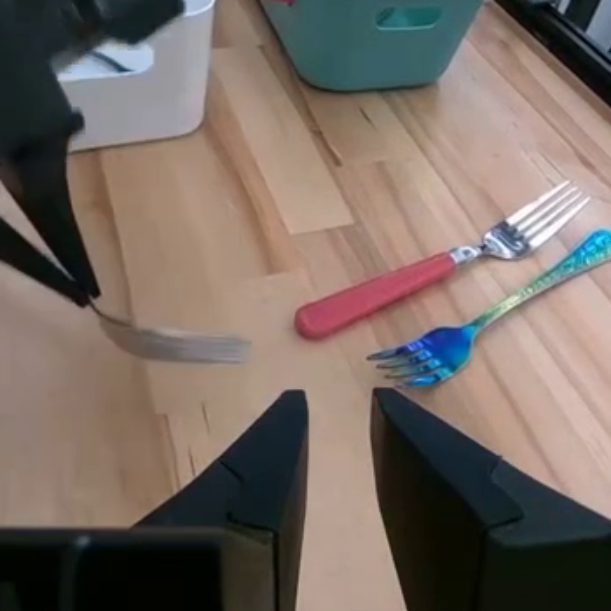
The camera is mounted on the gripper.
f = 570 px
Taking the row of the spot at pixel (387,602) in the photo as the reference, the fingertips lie above it.
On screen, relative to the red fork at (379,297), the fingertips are lower.
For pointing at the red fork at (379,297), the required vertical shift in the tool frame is down.
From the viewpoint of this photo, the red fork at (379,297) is 295 mm away.
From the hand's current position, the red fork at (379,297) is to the right.
